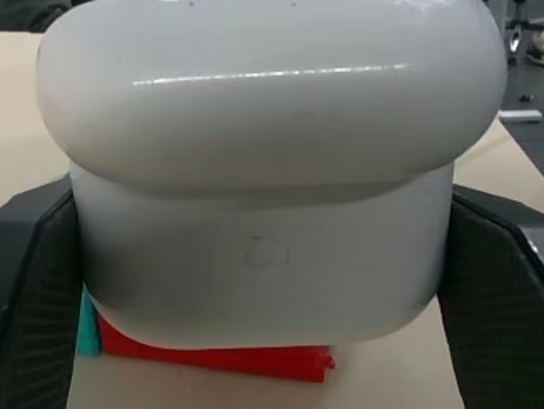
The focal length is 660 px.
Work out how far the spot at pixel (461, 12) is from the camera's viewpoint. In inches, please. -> 3.0 in
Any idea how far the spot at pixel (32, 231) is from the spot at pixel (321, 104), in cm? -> 3.6 cm
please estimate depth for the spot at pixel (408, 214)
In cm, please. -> 8.4 cm
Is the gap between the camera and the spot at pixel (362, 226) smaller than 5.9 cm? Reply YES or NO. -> NO
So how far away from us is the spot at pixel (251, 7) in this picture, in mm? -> 76 mm
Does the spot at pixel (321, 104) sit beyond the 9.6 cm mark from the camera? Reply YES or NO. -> NO
